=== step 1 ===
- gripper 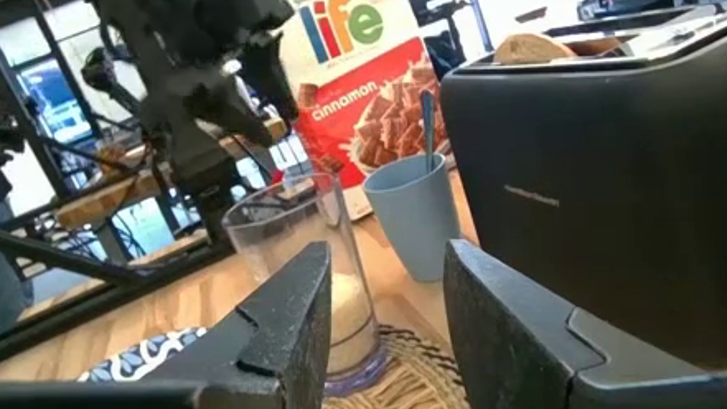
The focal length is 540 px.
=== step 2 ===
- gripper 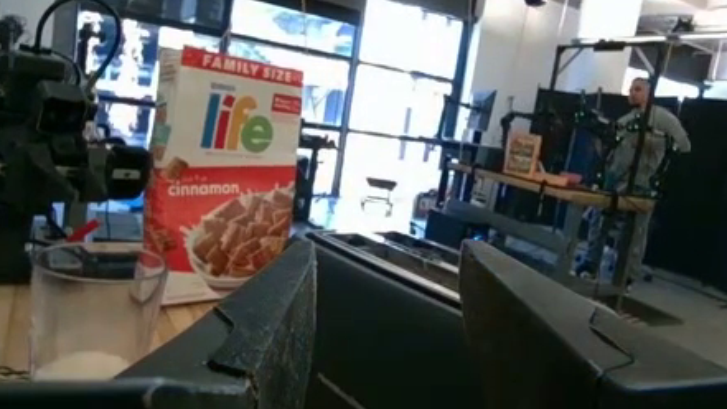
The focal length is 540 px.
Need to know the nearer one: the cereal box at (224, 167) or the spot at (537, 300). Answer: the spot at (537, 300)
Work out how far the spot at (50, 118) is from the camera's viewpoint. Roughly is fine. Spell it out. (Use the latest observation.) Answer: fifty-three centimetres
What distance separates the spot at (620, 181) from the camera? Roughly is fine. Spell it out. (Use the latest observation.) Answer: three hundred fifty-five centimetres
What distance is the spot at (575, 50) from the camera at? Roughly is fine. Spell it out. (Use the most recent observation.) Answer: four hundred seventy-six centimetres
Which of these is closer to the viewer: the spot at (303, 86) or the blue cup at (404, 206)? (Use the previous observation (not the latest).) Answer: the blue cup at (404, 206)
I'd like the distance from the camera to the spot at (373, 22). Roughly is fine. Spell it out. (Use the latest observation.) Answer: five hundred fifty-three centimetres
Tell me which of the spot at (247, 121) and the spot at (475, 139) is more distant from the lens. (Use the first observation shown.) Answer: the spot at (247, 121)
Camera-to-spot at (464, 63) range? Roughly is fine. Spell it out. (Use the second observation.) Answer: five hundred seventy-four centimetres
